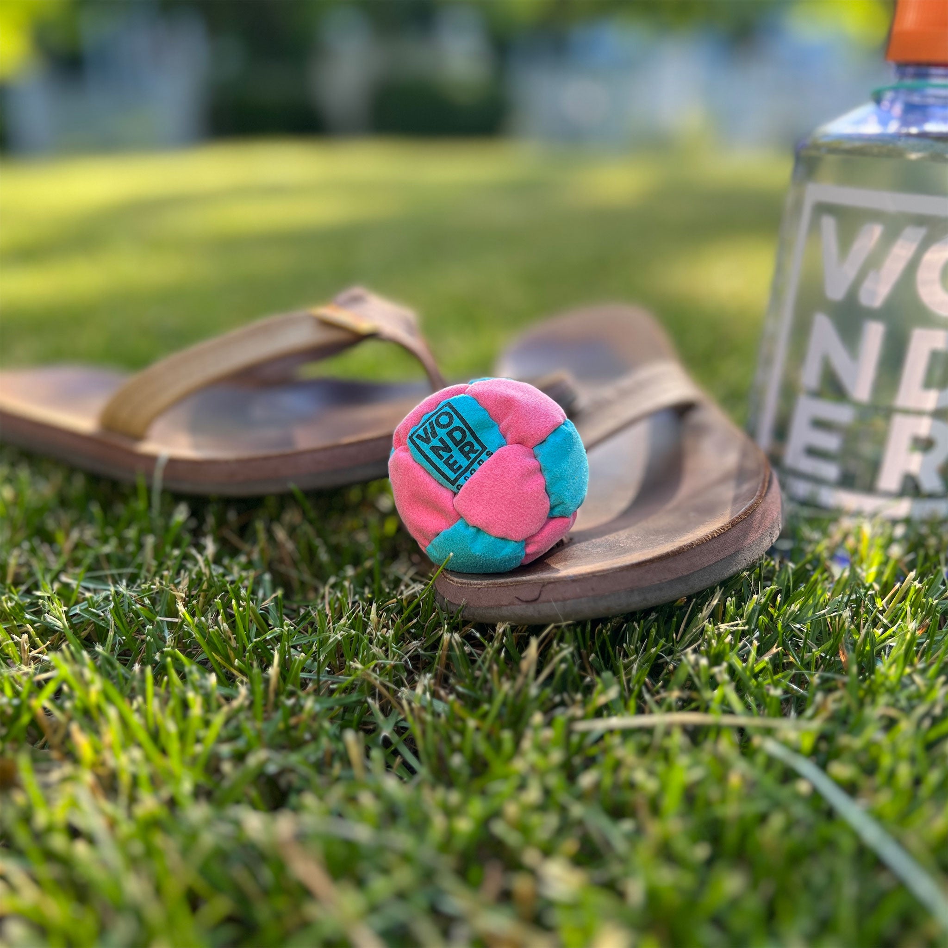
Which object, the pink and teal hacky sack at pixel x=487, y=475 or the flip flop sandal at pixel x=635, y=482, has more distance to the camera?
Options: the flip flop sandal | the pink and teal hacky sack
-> the flip flop sandal
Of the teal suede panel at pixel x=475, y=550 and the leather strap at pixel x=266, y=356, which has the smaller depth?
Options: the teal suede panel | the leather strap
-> the teal suede panel
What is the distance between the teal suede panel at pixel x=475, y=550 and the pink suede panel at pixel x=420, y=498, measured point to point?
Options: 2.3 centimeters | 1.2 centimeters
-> 2.3 centimeters
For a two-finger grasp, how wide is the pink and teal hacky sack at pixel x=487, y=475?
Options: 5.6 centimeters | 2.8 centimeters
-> 5.6 centimeters
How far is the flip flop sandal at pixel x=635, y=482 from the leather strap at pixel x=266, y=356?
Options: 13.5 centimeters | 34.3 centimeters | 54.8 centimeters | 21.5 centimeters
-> 13.5 centimeters
